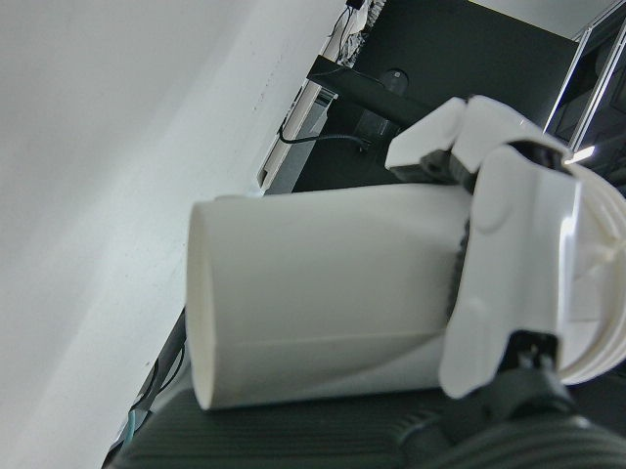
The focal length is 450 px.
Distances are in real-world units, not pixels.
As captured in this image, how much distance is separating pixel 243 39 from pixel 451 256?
211 millimetres

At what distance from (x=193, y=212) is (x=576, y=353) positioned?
0.382ft

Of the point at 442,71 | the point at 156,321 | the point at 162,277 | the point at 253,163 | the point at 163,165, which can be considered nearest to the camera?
the point at 163,165

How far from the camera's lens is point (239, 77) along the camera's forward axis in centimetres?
29.7

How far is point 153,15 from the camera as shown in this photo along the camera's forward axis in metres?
0.171

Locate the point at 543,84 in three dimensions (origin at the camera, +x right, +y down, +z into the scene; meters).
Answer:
(0.360, -0.241, 0.711)

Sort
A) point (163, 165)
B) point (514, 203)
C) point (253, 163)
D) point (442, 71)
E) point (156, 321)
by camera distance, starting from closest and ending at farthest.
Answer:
point (514, 203) → point (163, 165) → point (156, 321) → point (253, 163) → point (442, 71)

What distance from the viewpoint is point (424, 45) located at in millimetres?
728

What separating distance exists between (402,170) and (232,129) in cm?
23.2

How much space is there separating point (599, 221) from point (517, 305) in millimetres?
48

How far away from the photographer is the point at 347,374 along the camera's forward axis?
11.8 centimetres

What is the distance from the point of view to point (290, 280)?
0.375ft

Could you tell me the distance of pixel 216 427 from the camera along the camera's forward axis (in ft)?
0.371

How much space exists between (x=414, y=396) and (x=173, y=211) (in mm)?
225

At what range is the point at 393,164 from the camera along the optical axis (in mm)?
133

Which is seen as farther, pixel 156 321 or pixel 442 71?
pixel 442 71

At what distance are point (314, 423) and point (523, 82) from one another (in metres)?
0.743

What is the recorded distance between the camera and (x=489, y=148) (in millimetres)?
101

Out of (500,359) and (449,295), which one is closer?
(500,359)

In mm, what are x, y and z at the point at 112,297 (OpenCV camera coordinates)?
(-121, 36, 273)

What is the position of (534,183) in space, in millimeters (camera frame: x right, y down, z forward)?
(45, -11, 93)

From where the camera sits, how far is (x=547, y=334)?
0.092 metres

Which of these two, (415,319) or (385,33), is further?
(385,33)
